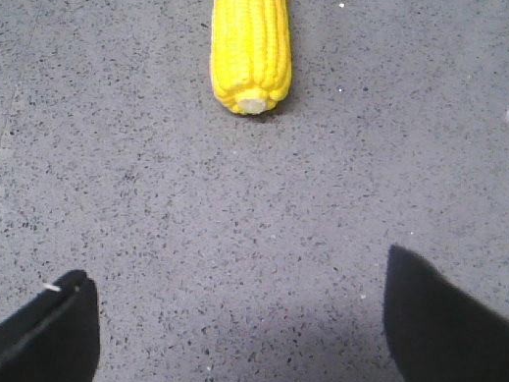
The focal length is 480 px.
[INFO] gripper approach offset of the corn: 19.9 cm
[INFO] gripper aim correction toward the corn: 0.5 cm to the right, 3.2 cm up
